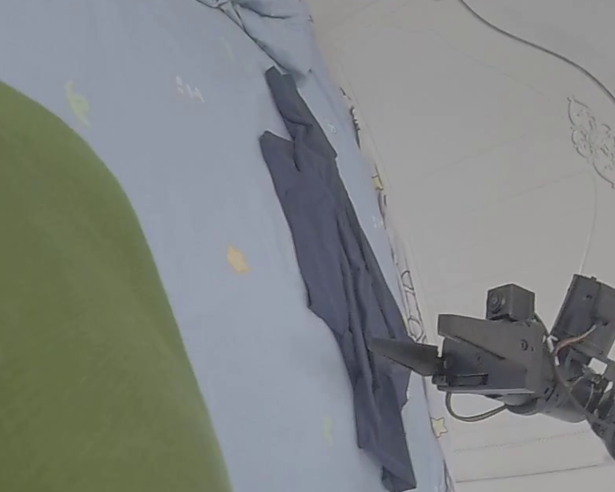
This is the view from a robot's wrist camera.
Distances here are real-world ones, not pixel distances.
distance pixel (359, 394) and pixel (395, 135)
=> 0.804 meters
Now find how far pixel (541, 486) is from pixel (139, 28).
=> 1.082 meters
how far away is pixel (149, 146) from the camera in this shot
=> 0.405 meters
